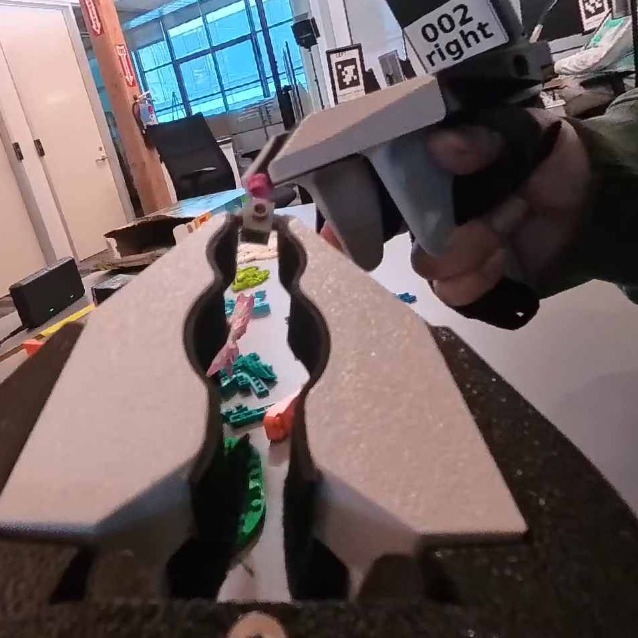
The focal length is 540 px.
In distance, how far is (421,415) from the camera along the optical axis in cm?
8.2

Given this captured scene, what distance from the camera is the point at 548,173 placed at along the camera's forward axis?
22.5 cm

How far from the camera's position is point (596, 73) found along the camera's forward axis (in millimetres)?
2738

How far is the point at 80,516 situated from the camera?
0.209ft

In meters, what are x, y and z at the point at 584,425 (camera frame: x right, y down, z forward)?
(0.124, 0.048, 0.281)

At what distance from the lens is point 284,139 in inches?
6.61

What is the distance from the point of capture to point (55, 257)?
451.3 cm

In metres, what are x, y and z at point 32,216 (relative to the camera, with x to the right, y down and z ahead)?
(-2.528, -0.907, 4.380)

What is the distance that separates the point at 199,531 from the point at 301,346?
0.16 m

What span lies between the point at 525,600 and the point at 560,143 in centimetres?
20.5

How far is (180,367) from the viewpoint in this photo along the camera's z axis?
0.08 meters

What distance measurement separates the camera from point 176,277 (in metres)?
0.10

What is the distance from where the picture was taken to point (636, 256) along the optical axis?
239 millimetres

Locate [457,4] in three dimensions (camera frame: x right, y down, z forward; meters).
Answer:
(0.061, -0.143, 0.242)
